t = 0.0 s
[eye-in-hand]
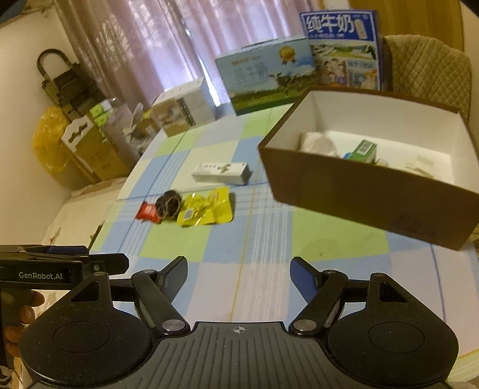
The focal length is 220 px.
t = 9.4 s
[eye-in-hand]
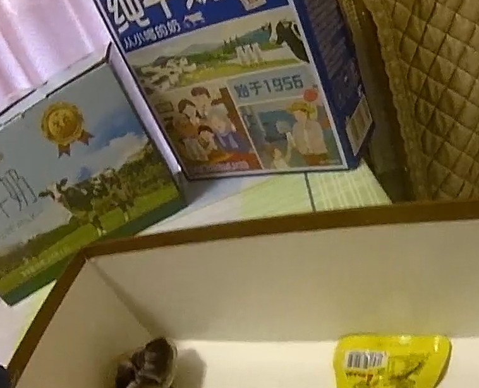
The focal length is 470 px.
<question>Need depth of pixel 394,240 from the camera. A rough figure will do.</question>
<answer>0.25 meters</answer>
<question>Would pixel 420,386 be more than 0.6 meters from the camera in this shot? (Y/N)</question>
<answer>N</answer>
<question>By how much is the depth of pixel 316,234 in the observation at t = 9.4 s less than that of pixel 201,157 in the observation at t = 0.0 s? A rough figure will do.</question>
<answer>0.31 meters</answer>
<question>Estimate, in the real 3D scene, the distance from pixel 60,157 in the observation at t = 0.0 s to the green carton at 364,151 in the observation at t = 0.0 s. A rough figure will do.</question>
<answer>1.74 meters</answer>
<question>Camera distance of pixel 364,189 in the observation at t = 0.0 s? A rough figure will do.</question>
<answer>0.26 meters</answer>
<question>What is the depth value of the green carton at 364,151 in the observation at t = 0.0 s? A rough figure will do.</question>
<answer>0.33 meters</answer>
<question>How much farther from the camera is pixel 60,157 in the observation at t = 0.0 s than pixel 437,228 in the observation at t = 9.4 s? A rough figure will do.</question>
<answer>0.97 meters</answer>
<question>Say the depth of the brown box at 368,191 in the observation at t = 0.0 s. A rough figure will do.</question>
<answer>0.26 meters</answer>
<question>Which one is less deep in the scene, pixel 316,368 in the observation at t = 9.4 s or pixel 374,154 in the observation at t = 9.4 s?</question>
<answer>pixel 316,368 in the observation at t = 9.4 s</answer>
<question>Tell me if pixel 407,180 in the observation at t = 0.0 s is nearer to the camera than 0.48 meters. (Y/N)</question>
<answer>Y</answer>
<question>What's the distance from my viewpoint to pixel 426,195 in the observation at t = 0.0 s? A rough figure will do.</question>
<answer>0.20 meters</answer>
